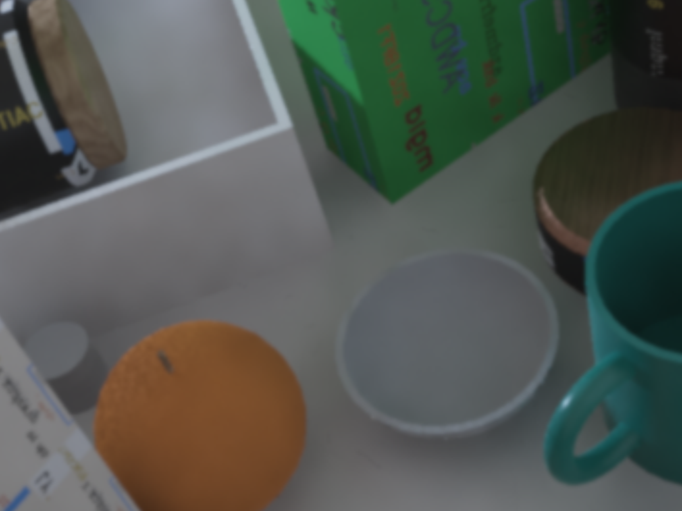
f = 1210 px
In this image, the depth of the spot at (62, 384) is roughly 19.2 inches.
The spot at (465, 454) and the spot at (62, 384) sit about 6.4 inches from each other.
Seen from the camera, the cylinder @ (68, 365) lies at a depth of 19.2 inches.
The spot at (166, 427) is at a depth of 16.1 inches.
